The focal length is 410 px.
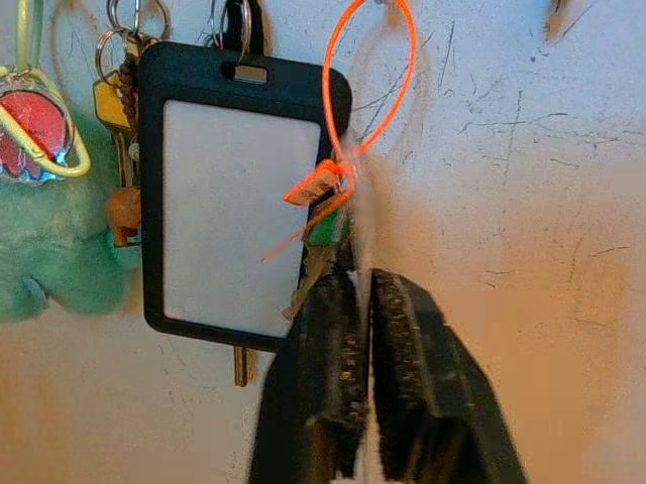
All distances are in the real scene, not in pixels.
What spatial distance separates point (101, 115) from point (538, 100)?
132 mm

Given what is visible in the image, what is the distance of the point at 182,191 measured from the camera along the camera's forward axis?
0.13 meters

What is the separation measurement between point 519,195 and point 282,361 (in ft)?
0.26

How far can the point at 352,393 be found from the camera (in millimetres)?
66

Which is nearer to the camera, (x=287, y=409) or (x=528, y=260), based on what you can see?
(x=287, y=409)

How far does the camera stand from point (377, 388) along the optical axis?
0.08 m

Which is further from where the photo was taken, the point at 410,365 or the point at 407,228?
the point at 407,228

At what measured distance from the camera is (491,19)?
0.327 ft

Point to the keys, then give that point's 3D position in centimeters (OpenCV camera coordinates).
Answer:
(321, 235), at (-0.1, -0.1, 11.3)

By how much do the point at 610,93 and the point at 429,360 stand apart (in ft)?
0.26

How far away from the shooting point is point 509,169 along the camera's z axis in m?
0.11

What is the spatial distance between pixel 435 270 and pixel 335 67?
0.221ft

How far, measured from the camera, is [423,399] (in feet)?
0.22

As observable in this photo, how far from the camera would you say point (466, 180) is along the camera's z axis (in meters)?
0.11

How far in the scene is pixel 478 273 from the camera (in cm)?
12.3

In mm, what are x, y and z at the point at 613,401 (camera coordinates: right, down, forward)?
(88, 50, 123)

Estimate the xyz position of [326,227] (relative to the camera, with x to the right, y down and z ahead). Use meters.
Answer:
(0.001, -0.003, 0.112)
